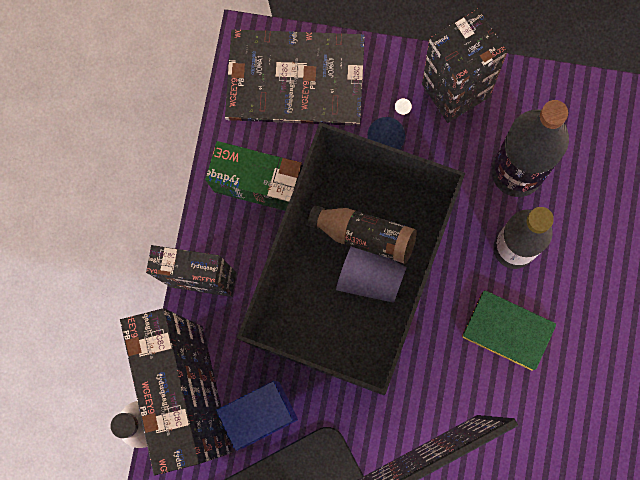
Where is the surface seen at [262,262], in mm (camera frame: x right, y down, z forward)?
(-83, 33, 1468)

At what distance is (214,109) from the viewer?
4.950 feet

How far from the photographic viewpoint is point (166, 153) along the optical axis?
2182 mm

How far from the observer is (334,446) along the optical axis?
141.1cm

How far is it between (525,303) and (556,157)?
0.256 meters

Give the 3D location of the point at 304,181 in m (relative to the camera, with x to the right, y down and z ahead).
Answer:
(-0.021, -0.078, 1.344)

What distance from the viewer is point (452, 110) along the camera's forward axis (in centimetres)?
142.8

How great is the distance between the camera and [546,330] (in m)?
1.407

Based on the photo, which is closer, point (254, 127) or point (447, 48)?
point (447, 48)

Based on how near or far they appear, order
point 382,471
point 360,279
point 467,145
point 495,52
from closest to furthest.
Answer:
point 382,471 → point 495,52 → point 360,279 → point 467,145

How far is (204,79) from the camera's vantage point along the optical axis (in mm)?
2205

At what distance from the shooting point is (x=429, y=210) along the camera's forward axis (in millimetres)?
1465

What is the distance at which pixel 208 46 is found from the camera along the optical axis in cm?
221.6

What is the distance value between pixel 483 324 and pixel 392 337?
0.129m

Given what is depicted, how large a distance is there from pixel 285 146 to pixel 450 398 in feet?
1.429

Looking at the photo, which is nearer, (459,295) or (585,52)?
(459,295)

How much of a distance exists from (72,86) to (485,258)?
114.9 centimetres

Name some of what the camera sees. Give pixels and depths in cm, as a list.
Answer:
- ball (387, 132): 143.4 cm
